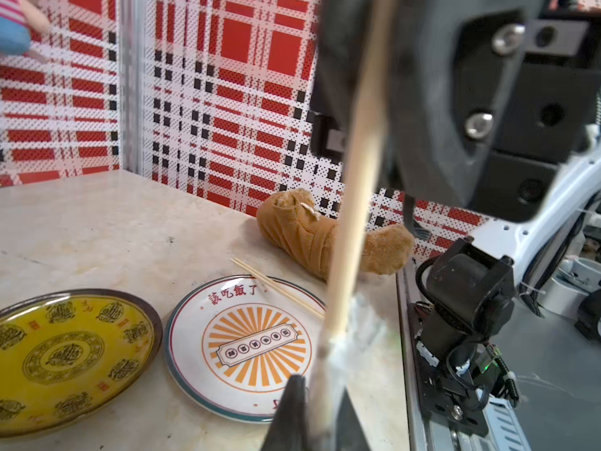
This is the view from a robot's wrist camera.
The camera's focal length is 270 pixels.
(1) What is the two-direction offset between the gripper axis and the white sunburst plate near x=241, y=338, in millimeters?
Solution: 81 millimeters left, 154 millimeters down.
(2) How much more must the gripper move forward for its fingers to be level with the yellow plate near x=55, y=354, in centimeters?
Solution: 11.2 centimeters.
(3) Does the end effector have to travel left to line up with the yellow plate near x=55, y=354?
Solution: Yep.
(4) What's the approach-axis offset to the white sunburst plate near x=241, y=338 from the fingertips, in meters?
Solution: 0.166 meters.
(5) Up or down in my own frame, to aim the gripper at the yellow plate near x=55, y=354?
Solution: Down.
